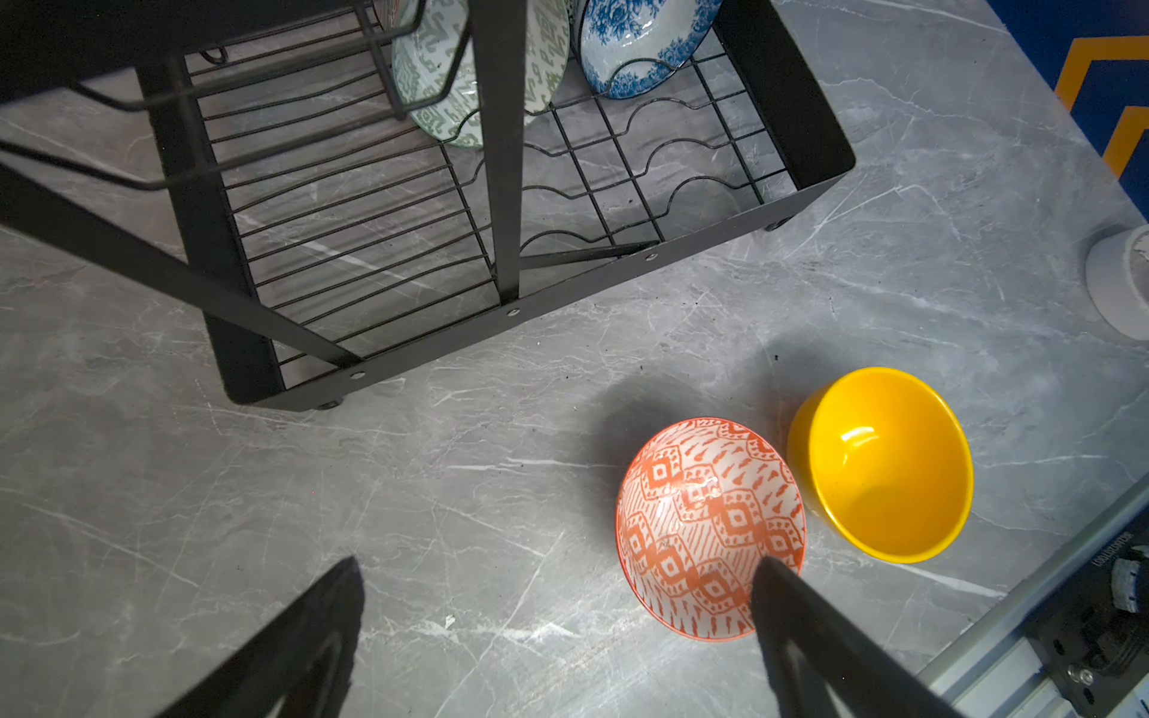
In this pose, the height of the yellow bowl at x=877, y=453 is 5.9 cm.
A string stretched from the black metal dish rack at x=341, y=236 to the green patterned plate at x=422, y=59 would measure 12.9 cm.
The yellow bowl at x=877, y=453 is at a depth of 29.1 cm.
